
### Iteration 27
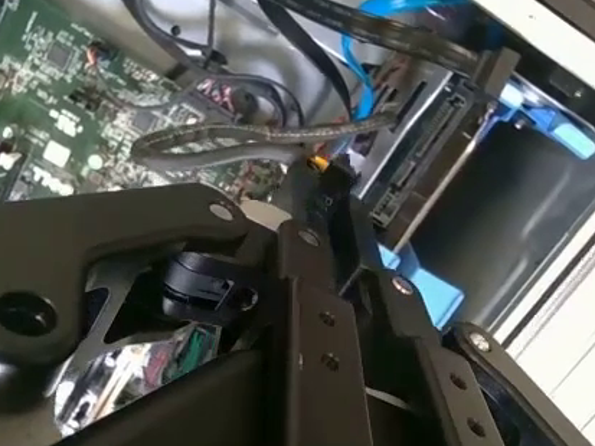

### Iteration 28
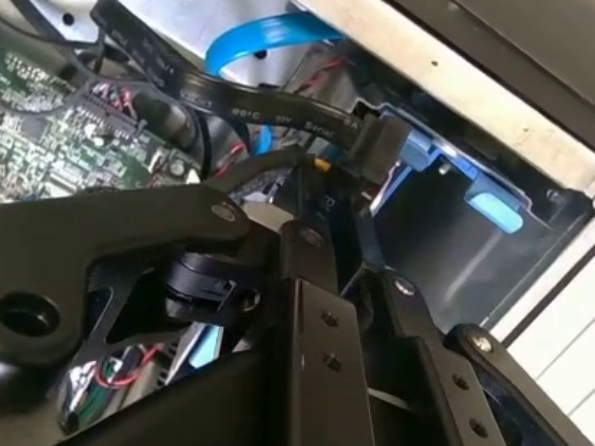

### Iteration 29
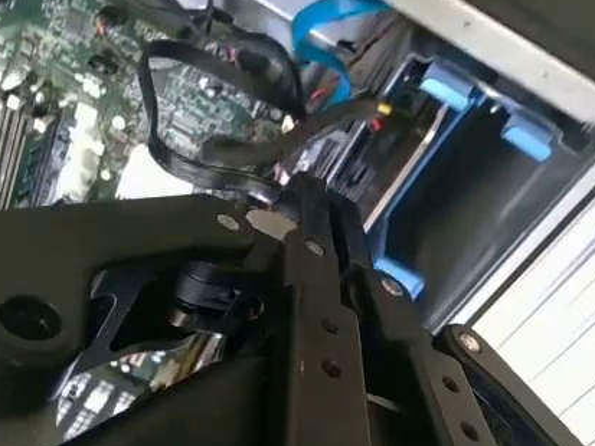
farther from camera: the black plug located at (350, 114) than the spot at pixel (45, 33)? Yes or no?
no
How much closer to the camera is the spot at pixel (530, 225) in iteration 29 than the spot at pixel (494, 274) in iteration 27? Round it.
4 centimeters
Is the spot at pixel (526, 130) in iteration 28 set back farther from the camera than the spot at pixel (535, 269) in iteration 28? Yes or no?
no
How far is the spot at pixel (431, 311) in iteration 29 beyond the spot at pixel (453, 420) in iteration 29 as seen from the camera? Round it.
about 16 centimeters
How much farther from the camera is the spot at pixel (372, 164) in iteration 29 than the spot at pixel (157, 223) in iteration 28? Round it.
11 centimeters
